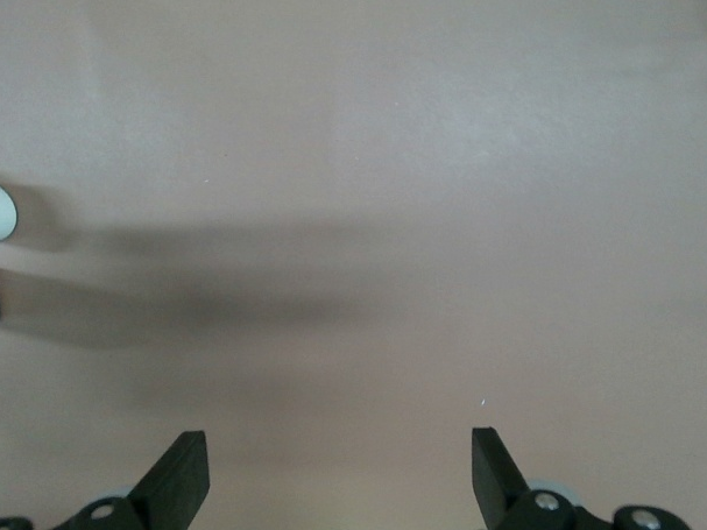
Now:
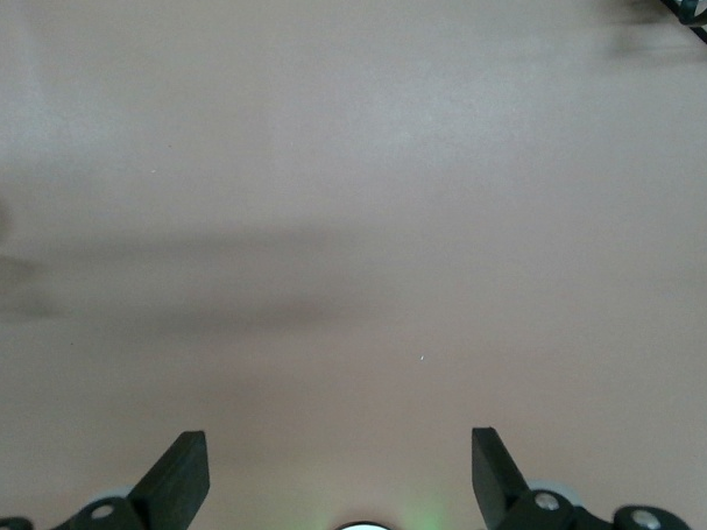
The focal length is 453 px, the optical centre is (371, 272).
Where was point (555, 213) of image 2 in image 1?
[649, 250]
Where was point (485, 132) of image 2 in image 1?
[575, 154]
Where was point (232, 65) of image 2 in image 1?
[298, 70]
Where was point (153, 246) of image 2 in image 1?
[201, 260]
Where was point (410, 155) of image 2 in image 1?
[487, 177]
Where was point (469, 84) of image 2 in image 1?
[562, 100]
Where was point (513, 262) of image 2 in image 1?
[595, 302]
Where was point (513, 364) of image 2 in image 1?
[586, 415]
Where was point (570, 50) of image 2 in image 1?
[685, 64]
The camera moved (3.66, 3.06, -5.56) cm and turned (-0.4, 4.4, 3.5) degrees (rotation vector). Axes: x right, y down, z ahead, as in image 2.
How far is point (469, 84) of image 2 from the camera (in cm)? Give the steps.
In image 1: (562, 100)
Lens distortion: small
Corrected for the turn = (562, 100) rotated by (0.4, -4.4, -3.5) degrees = (512, 91)
Shift in x = 512 − 469 = 43 px
Pixels from centre = 512 − 371 = 141 px
Depth = (focal length × move right − pixels from centre × move ahead) / shift = (453 × 3.66 − 141 × (-5.56)) / 43 = (1657.98 − (-783.96)) / 43 = 2441.94 / 43 = 56.8 cm
